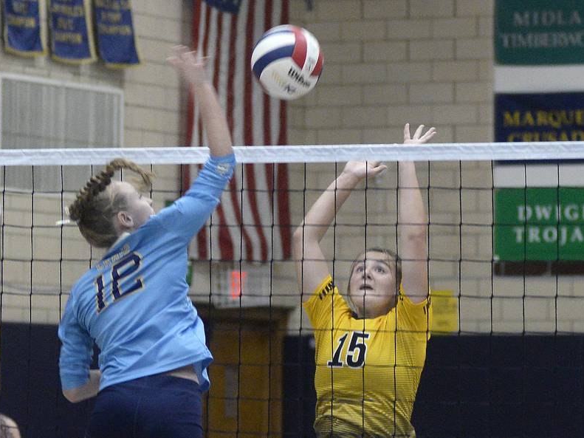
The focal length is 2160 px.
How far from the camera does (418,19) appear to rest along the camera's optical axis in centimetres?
2156

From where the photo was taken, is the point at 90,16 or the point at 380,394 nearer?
the point at 380,394

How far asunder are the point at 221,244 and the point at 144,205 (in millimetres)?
14160

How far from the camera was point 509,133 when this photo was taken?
827 inches

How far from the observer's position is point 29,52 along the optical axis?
18332mm

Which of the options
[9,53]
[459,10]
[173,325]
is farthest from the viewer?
[459,10]

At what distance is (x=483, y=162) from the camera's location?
20.8m

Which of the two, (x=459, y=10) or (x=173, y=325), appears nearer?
(x=173, y=325)

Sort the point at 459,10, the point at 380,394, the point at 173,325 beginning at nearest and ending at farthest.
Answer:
the point at 173,325
the point at 380,394
the point at 459,10

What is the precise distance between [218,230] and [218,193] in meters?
14.1

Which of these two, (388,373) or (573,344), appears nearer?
(388,373)

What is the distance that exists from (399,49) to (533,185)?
2114mm

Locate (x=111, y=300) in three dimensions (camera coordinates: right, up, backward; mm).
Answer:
(-542, -246, -6474)

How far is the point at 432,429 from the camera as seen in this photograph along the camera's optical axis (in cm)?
1942

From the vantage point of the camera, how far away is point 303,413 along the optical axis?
20.2 metres

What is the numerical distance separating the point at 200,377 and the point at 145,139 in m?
13.5

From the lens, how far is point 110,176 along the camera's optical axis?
6467 millimetres

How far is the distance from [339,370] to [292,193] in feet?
44.6

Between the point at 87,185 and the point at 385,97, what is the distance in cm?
1521

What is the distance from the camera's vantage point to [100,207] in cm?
643

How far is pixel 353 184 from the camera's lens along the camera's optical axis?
27.8ft

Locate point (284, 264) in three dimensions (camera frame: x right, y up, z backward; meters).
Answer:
(-0.07, -0.45, -21.52)

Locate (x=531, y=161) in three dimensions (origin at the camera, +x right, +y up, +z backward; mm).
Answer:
(2299, 553, -20751)
